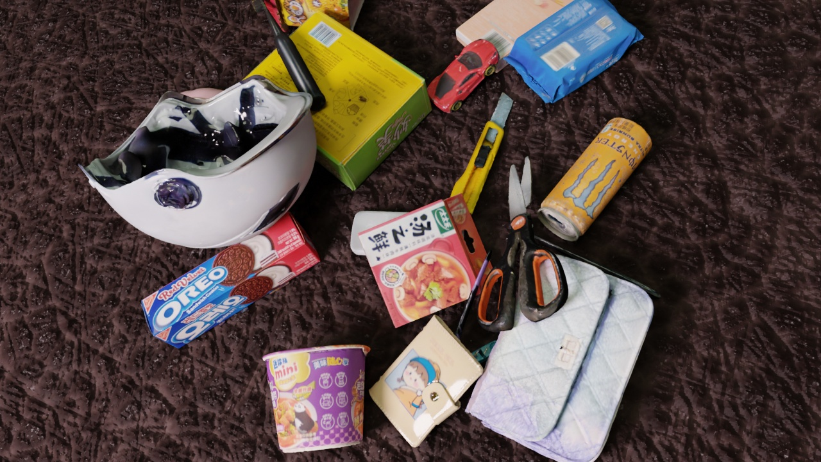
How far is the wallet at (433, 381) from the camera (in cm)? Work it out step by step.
Edge pixels: (388, 419), (463, 344)
Physical size ≈ 11.1 cm
Size in pixels = √((463 - 388)² + (419 - 344)²) = 106 px
Focal length ≈ 590 px
Depth = focal length · physical size / size in pixels = 590 · 11.1 / 106 = 61.8 cm
